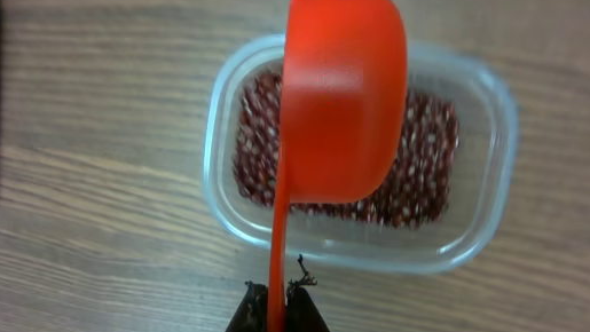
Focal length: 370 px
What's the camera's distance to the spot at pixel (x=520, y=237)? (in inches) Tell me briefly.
The range from the camera to the spot at pixel (x=520, y=237) is 10.3 in.

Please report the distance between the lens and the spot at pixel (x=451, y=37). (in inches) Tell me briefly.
From the viewpoint of this photo, the spot at pixel (x=451, y=37) is 9.8 in away.

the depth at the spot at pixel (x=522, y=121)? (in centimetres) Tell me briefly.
From the viewpoint of this photo, the spot at pixel (x=522, y=121) is 25.2 cm away.

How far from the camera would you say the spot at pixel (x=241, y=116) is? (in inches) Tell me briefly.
From the lens, the spot at pixel (x=241, y=116) is about 8.6 in away.

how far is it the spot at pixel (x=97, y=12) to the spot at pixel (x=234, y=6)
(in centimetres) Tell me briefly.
Straight-line distance, the spot at pixel (x=97, y=12) to the spot at pixel (x=234, y=6): 10.0 cm.

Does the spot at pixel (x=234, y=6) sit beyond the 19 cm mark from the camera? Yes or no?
yes

